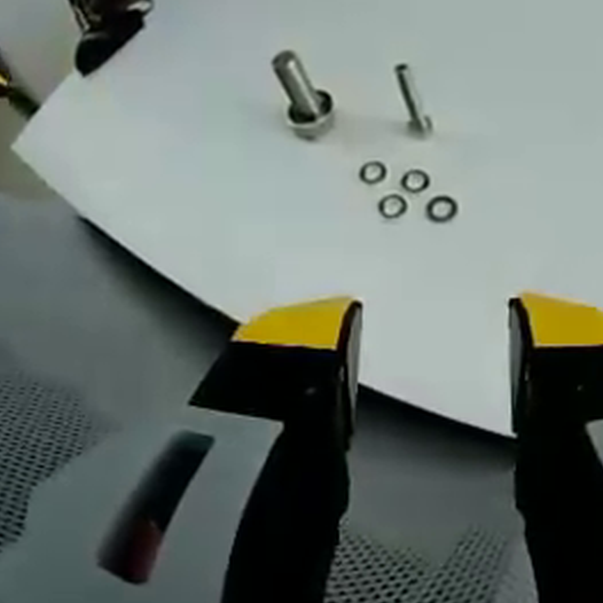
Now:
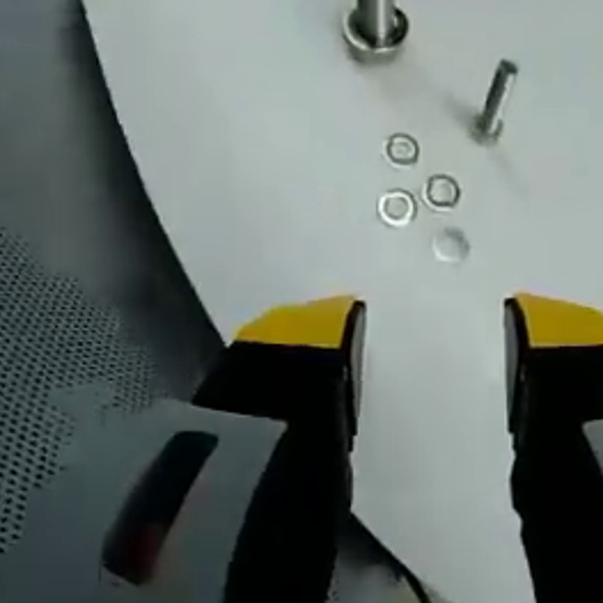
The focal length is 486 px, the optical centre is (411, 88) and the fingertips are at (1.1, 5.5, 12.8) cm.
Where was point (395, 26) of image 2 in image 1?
[321, 100]
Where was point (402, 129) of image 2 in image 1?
[365, 161]
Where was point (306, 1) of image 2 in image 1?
[247, 116]
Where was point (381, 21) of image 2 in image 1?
[310, 99]
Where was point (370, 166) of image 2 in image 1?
[357, 194]
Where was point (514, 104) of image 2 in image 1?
[431, 101]
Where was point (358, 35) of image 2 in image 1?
[298, 119]
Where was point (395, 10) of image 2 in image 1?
[316, 90]
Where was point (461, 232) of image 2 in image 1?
[445, 196]
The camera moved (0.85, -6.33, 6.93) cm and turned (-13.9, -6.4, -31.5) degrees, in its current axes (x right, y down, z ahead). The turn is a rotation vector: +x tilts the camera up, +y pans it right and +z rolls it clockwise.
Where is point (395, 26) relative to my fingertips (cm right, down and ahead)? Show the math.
Same point in image 1: (321, 100)
Lens distortion: small
Without the rotation = (321, 100) rotated by (13.9, 6.4, 31.5) degrees = (411, -49)
Shift in y = -49 - 26 = -75 px
Pixels from centre = -49 - 88 = -137 px
Depth = (focal length × move down - pixels from centre × move ahead) / shift = (486 × (-6.33) - (-137) × 6.93) / (-75) = (-3076.38 - (-949.41)) / (-75) = -2126.97 / (-75) = 28.4 cm
Right of the camera = (x - centre x) × depth / focal length = (395 - 411) × 28.4 / 486 = -0.9 cm
Down from the camera = (y - centre y) × depth / focal length = (26 - 88) × 28.4 / 486 = -3.6 cm
From the fingertips = (right, down, depth) - fingertips = (-0.9, -3.6, 28.4) - (1.1, 5.5, 12.8) = (-2.0, -9.1, 15.6) cm
Between the fingers? no
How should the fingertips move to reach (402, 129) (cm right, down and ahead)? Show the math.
Same point in image 1: (365, 161)
Lens distortion: small
Without the rotation = (365, 161) rotated by (13.9, 6.4, 31.5) degrees = (418, 28)
Shift in y = 28 - 129 = -101 px
Pixels from centre = 28 - 88 = -60 px
Depth = (focal length × move down - pixels from centre × move ahead) / shift = (486 × (-6.33) - (-60) × 6.93) / (-101) = (-3076.38 - (-415.8)) / (-101) = -2660.58 / (-101) = 26.3 cm
Right of the camera = (x - centre x) × depth / focal length = (402 - 411) × 26.3 / 486 = -0.5 cm
Down from the camera = (y - centre y) × depth / focal length = (129 - 88) × 26.3 / 486 = 2.2 cm
From the fingertips = (right, down, depth) - fingertips = (-0.5, 2.2, 26.3) - (1.1, 5.5, 12.8) = (-1.6, -3.3, 13.5) cm
Between the fingers? no
